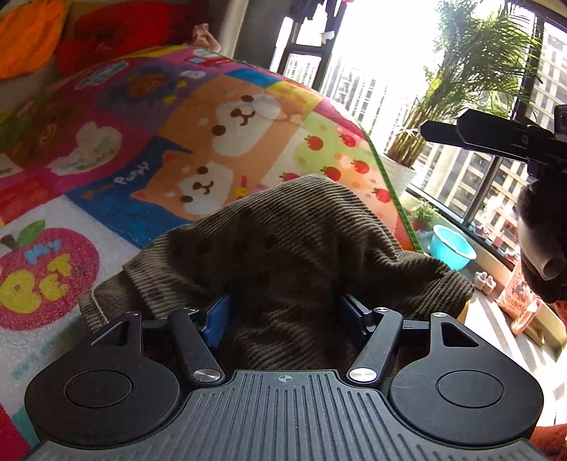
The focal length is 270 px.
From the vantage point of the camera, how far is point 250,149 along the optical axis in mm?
384

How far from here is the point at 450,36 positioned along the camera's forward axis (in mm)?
1185

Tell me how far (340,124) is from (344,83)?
2299 mm

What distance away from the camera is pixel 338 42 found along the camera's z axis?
2.13m

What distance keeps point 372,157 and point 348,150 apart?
48mm

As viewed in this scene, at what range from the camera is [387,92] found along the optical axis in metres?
2.00

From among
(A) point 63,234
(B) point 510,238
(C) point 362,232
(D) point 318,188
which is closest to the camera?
(C) point 362,232

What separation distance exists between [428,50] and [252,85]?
1.85 m

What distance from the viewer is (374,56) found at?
1948 mm

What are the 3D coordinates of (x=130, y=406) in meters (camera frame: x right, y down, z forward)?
(-0.035, 0.040, 0.044)

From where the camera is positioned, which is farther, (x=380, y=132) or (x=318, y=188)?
(x=380, y=132)

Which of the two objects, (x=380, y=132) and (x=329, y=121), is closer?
(x=329, y=121)

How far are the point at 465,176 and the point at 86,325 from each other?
229.2 centimetres

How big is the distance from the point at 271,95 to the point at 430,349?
47.5 centimetres

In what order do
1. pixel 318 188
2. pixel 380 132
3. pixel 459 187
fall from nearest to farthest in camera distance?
pixel 318 188, pixel 459 187, pixel 380 132

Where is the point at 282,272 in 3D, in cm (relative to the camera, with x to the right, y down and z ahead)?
(-0.1, 2.1, 14.4)

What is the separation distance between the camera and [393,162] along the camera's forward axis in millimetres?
1639

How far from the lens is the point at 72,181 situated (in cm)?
27.5

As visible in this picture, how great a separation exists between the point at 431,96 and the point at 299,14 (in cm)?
144.8

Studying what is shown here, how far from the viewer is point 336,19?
6.444ft

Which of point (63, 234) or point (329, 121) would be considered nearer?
point (63, 234)

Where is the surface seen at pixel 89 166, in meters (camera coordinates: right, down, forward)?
(-0.300, -0.103, 0.318)

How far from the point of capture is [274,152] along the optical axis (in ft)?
1.28
